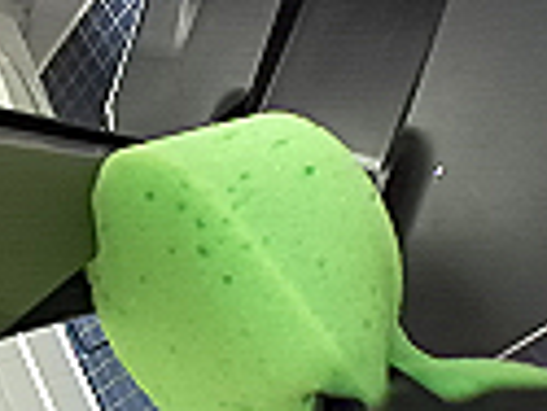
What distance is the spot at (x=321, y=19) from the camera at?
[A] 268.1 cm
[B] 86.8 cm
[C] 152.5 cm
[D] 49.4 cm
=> [D] 49.4 cm
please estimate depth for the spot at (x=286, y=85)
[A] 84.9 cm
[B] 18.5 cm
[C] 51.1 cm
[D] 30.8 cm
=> [C] 51.1 cm
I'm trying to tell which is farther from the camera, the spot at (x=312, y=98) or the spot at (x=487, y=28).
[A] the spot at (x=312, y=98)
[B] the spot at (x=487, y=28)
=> [A] the spot at (x=312, y=98)
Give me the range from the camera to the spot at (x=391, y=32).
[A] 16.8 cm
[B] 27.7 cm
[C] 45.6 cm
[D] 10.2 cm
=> [C] 45.6 cm
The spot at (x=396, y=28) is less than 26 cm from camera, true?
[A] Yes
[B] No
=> [B] No
